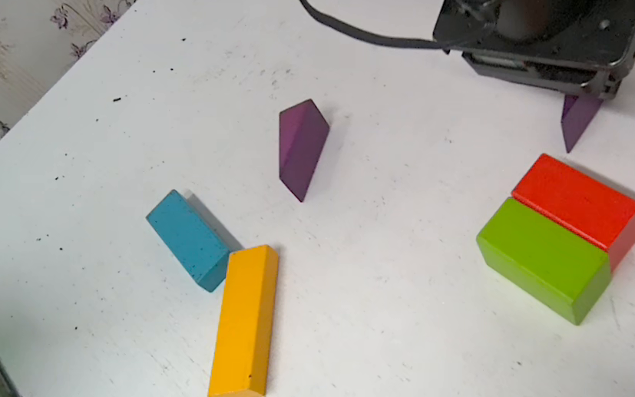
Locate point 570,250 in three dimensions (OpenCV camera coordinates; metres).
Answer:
(0.123, 0.023, 0.231)

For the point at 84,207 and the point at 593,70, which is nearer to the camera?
the point at 593,70

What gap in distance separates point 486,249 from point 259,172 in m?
0.205

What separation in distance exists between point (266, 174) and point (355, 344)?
15.9 centimetres

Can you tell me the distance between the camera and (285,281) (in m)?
0.344

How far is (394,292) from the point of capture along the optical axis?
300 mm

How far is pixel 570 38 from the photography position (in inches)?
8.73

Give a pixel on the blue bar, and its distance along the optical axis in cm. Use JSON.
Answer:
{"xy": [186, 237], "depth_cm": 38.9}

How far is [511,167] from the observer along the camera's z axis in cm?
30.6

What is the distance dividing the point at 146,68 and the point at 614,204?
0.476m

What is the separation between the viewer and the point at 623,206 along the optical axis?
9.06 inches

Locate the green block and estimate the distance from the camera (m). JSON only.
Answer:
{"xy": [541, 256], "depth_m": 0.238}

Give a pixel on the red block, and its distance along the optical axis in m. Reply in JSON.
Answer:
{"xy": [574, 196], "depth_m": 0.245}

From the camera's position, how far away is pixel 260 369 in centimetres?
30.7

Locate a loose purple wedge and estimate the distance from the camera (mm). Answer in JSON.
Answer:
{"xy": [302, 149], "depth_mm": 375}

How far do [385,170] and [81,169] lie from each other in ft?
1.019

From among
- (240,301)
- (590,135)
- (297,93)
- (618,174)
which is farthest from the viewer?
(297,93)

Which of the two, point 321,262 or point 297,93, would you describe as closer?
point 321,262

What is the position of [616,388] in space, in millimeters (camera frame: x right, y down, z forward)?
(139, 82, 214)

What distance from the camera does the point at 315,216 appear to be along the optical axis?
362 mm

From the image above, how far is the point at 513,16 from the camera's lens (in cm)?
21.8
